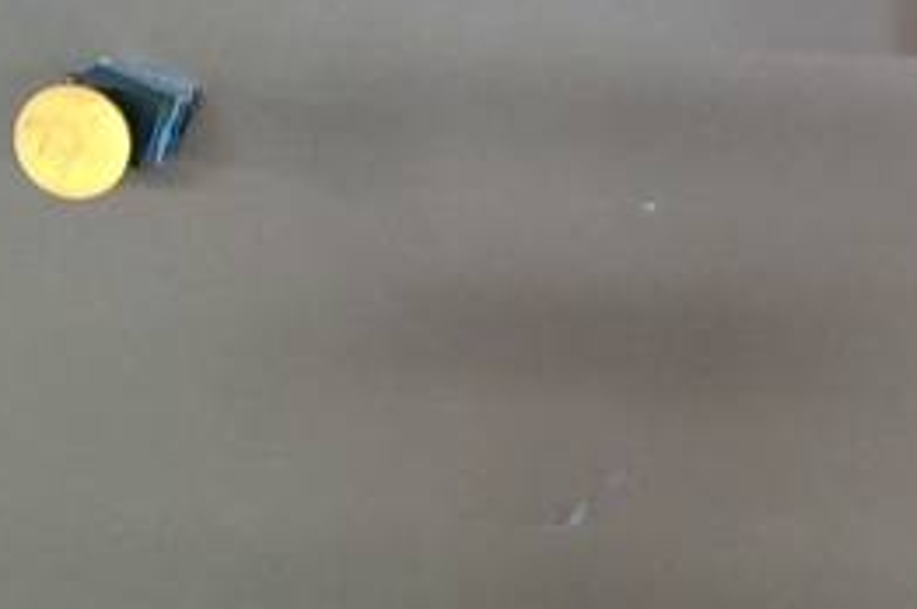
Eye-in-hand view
To pick up the yellow button near 75,141, how wide is it across? Use inches. Return JSON. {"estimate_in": 1.5}
